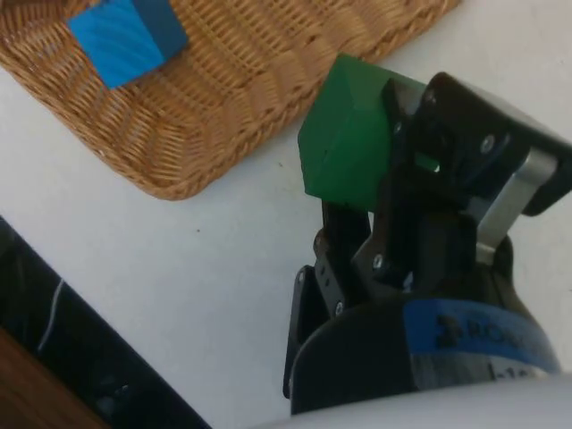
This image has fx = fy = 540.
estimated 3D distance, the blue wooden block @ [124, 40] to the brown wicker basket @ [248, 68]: 9.2 centimetres
